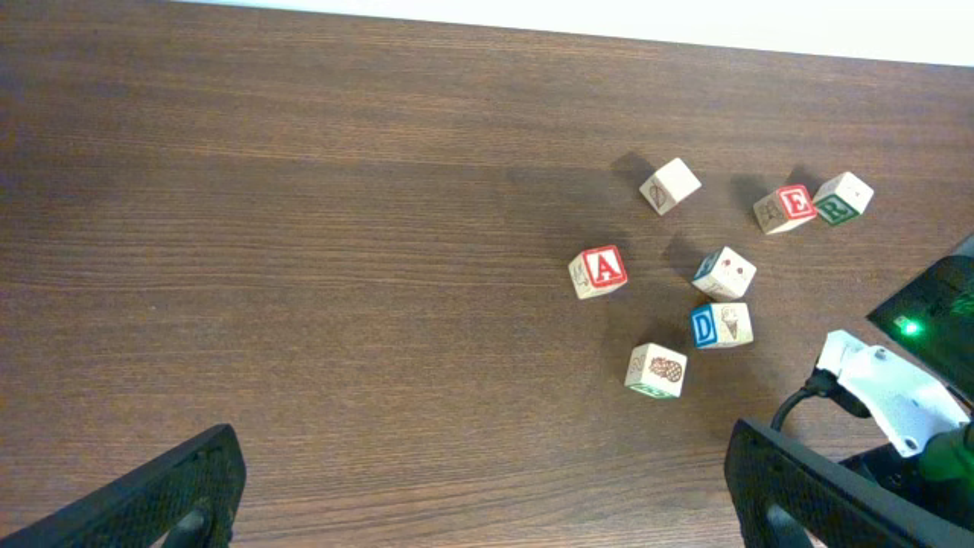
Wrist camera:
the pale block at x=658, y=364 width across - 38 millimeters
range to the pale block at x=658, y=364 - 354 millimeters
